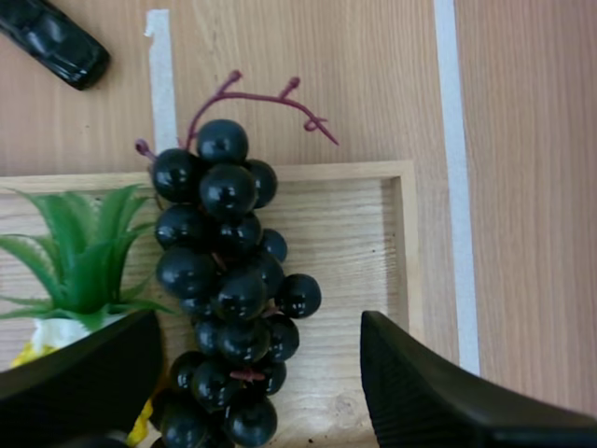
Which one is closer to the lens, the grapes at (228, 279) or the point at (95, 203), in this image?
the grapes at (228, 279)
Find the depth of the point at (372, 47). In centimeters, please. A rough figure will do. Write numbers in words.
twenty-one centimetres
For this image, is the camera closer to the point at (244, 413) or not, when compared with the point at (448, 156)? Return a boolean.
true
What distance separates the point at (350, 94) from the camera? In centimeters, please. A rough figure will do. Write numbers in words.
twenty-one centimetres
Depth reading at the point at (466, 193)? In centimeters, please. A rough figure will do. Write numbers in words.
twenty-one centimetres
